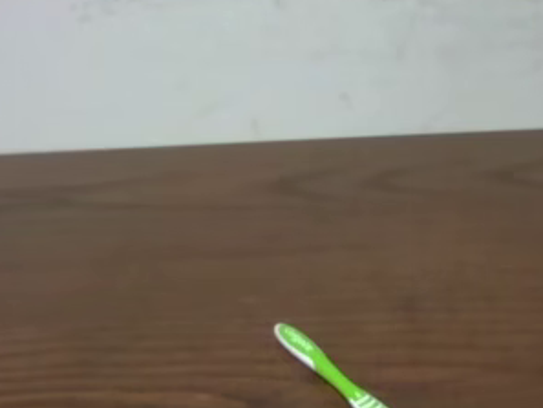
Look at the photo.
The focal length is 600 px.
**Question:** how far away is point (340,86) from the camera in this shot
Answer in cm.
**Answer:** 58.4

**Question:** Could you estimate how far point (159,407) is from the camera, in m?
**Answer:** 0.326

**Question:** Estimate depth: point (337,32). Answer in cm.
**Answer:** 55.9

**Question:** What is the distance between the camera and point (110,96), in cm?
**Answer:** 60.8

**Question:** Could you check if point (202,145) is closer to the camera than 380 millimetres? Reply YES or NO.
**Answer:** NO.

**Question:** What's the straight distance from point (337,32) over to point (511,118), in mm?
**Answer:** 197

